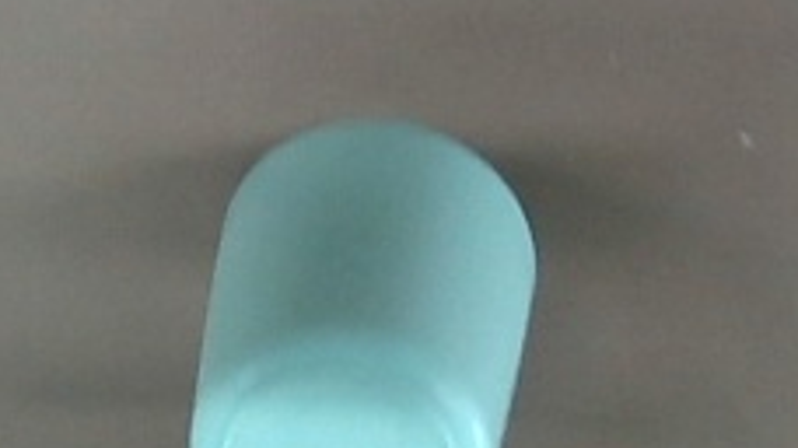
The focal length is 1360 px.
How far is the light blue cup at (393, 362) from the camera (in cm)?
27.3
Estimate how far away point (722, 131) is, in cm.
31.4
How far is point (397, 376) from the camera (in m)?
0.24
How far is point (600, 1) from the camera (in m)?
0.30
